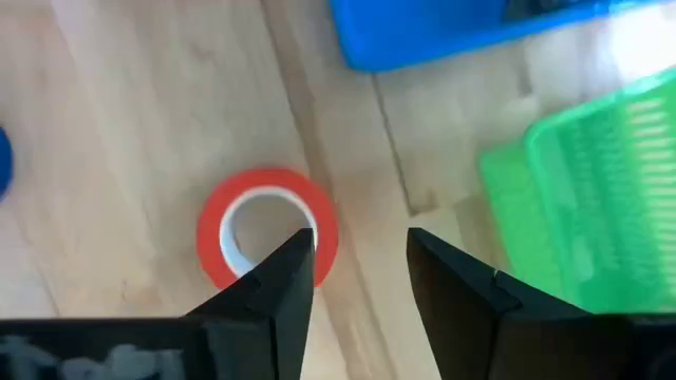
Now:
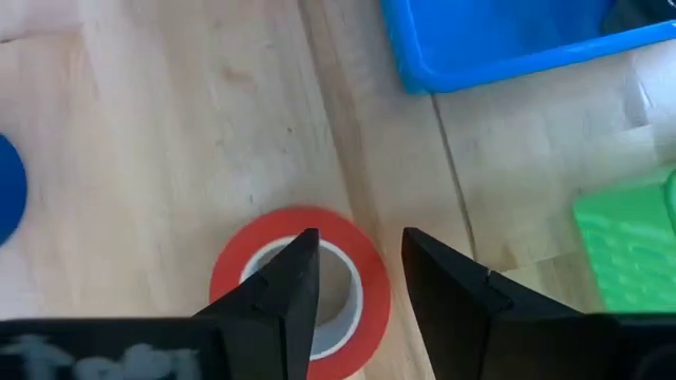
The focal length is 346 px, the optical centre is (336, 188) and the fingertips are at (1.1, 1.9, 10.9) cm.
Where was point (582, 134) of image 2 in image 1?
[487, 102]
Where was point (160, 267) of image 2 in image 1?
[147, 224]
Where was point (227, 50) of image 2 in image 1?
[195, 31]
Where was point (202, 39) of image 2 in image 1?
[170, 21]
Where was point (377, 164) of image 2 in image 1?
[328, 128]
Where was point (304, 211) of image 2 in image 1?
[269, 170]
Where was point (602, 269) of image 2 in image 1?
[498, 206]
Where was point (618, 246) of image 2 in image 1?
[509, 189]
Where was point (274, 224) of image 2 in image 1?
[244, 182]
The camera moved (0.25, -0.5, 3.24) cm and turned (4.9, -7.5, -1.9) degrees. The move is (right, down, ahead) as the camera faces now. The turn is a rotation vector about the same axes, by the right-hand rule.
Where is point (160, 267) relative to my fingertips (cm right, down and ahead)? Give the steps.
In image 1: (147, 224)
Lens distortion: small
With the camera's turn undone = (147, 224) rotated by (-4.9, 7.5, 1.9) degrees = (199, 246)
Parallax in x = 199 − 160 = 39 px
Pixels from centre = 199 − 336 = -137 px
Depth = (focal length × move right − pixels from centre × move ahead) / parallax = (346 × 0.25 − (-137) × 3.24) / 39 = (86.5 − (-443.88)) / 39 = 530.38 / 39 = 13.6 cm
Right of the camera = (x − centre x) × depth / focal length = (160 − 336) × 13.6 / 346 = -6.9 cm
Down from the camera = (y − centre y) × depth / focal length = (267 − 188) × 13.6 / 346 = 3.1 cm
Offset = (right, down, depth) − fingertips = (-6.9, 3.1, 13.6) − (1.1, 1.9, 10.9) = (-8.0, 1.2, 2.7) cm
Would closing now pinch that exact spot? no
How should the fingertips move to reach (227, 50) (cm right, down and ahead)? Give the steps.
In image 1: (195, 31)
Lens distortion: small
With the camera's turn undone = (195, 31) rotated by (-4.9, 7.5, 1.9) degrees = (253, 68)
Parallax in x = 253 − 227 = 26 px
Pixels from centre = 253 − 336 = -83 px
Depth = (focal length × move right − pixels from centre × move ahead) / parallax = (346 × 0.25 − (-83) × 3.24) / 26 = (86.5 − (-268.92)) / 26 = 355.42 / 26 = 13.7 cm
Right of the camera = (x − centre x) × depth / focal length = (227 − 336) × 13.7 / 346 = -4.3 cm
Down from the camera = (y − centre y) × depth / focal length = (50 − 188) × 13.7 / 346 = -5.5 cm
Offset = (right, down, depth) − fingertips = (-4.3, -5.5, 13.7) − (1.1, 1.9, 10.9) = (-5.4, -7.4, 2.8) cm
Would closing now pinch that exact spot? no
